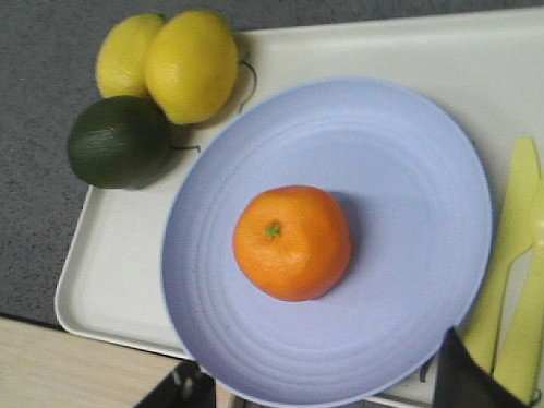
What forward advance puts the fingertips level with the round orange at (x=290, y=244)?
About 19.3 cm.

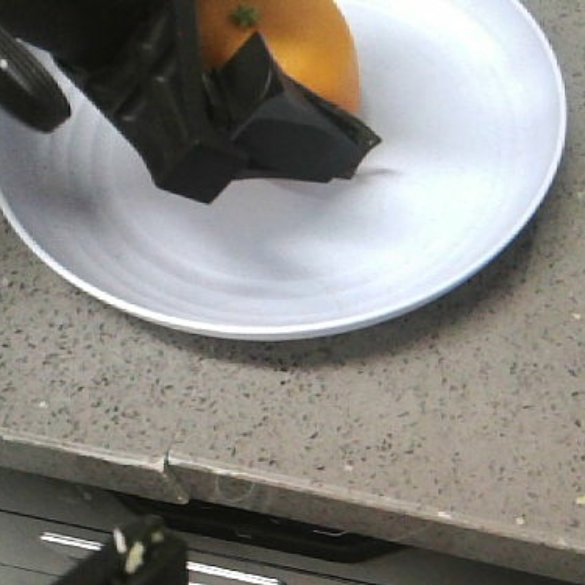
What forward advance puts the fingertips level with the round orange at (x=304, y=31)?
About 20.3 cm.

